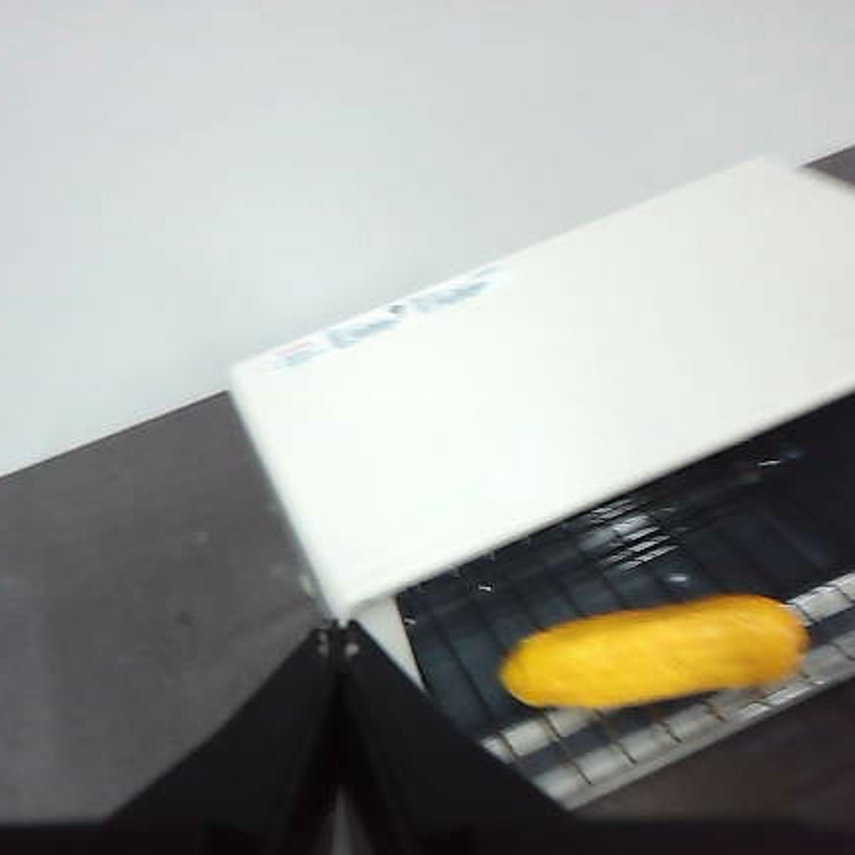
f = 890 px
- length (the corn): 5.4 inches.
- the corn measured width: 1.6 inches.
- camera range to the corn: 16.0 inches.
